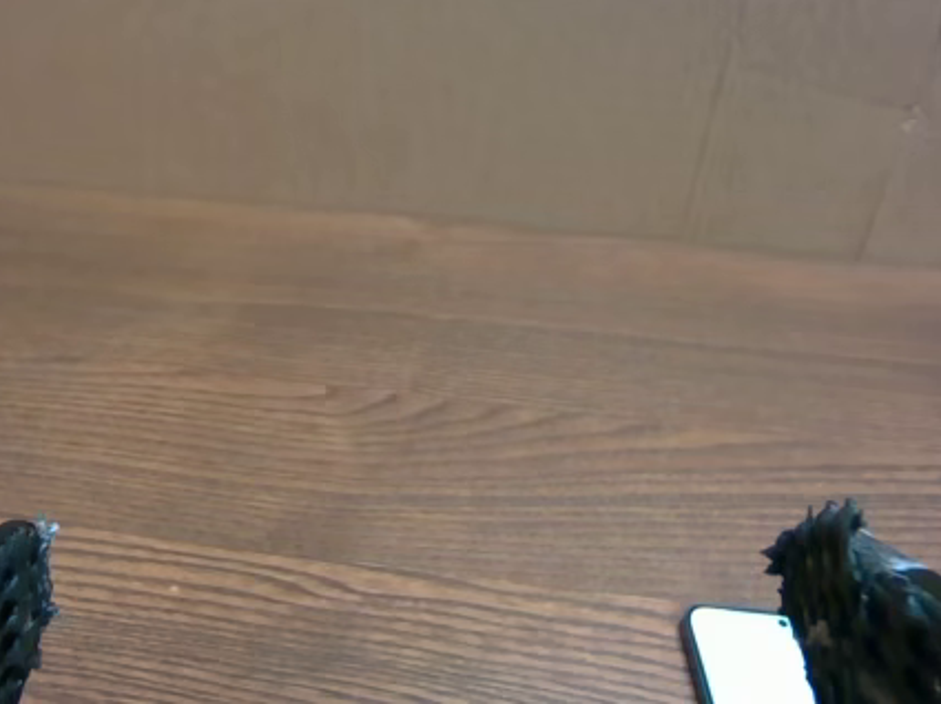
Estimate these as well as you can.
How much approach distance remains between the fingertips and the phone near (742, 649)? About 0.119 m.
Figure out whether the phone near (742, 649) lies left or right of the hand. Right.
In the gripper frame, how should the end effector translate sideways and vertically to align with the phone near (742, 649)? 0.134 m to the right; 0.168 m down.
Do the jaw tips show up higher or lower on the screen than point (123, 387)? Lower.
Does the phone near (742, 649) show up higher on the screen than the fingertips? No.
